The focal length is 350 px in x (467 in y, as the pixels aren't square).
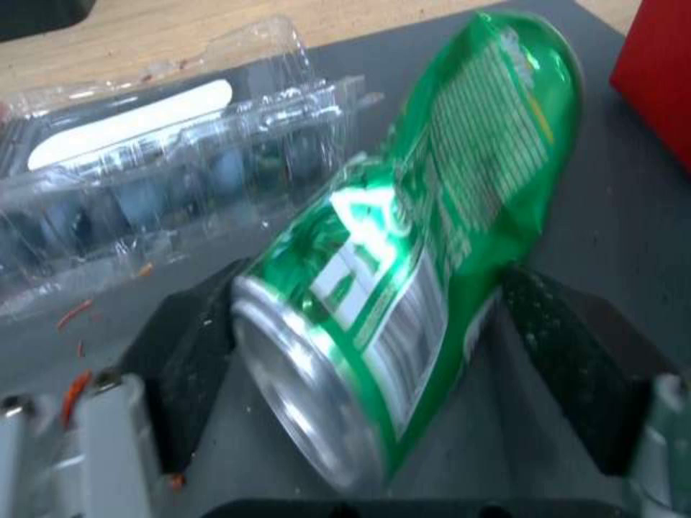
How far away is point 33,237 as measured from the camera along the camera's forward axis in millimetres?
162

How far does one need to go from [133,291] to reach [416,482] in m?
0.14

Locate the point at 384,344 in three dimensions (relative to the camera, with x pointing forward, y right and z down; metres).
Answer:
(0.092, 0.010, 0.017)

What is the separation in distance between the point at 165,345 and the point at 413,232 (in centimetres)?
7.0

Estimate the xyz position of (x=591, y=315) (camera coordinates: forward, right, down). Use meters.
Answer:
(0.092, 0.065, 0.012)

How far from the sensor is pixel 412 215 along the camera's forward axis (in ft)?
0.34

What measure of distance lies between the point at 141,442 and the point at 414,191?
85 mm

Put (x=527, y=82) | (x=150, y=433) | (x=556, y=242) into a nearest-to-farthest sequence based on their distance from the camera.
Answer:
(x=150, y=433) < (x=527, y=82) < (x=556, y=242)

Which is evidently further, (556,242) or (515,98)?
(556,242)

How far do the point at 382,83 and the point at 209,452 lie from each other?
0.643 ft

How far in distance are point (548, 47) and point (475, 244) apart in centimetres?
5.3

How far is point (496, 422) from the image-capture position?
0.12 meters

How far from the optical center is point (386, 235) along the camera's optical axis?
9.8cm

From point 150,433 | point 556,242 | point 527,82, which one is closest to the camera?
point 150,433

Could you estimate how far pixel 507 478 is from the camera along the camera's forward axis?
0.11m

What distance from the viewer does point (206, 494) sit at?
116 mm

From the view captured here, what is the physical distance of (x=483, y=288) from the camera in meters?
0.11

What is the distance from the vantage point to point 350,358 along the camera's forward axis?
8.8 centimetres

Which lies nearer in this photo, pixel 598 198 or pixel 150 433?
pixel 150 433

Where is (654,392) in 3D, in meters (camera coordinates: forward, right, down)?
(0.074, 0.066, 0.022)

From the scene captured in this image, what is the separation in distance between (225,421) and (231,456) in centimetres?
1.0

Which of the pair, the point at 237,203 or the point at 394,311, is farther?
the point at 237,203

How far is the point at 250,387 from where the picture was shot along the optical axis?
5.28 inches
